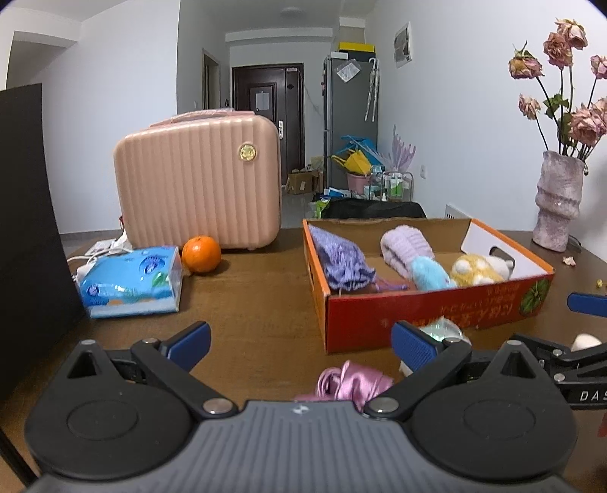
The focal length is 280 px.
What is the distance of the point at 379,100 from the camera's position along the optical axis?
2578 millimetres

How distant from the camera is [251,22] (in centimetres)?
304.0

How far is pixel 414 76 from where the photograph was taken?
1.664m

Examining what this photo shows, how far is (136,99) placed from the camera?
210.3 centimetres

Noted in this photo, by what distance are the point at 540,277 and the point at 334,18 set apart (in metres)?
4.236

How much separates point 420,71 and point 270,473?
217.9cm

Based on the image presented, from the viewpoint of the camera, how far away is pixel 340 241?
1.111ft

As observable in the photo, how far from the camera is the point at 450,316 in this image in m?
0.268

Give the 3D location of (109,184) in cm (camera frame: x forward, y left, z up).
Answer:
(243.2, 202.8, 72.9)

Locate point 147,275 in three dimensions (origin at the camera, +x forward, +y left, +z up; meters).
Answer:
(0.320, 0.196, -0.027)

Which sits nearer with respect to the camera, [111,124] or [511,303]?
[511,303]

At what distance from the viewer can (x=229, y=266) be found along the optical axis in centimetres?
45.7

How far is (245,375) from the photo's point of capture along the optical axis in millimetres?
249

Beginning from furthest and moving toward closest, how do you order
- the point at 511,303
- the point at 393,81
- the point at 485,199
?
1. the point at 393,81
2. the point at 485,199
3. the point at 511,303

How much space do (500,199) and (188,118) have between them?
1191mm

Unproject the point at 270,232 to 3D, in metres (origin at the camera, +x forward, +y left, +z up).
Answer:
(0.486, 0.055, 0.037)

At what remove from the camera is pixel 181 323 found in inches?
12.53

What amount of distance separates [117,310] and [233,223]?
0.789 ft

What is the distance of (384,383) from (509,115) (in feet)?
3.983

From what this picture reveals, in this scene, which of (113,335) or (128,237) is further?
(128,237)

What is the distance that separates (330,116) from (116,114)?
87.60 inches

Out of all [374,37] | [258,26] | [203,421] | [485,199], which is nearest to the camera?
[203,421]

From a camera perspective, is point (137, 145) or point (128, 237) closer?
point (137, 145)
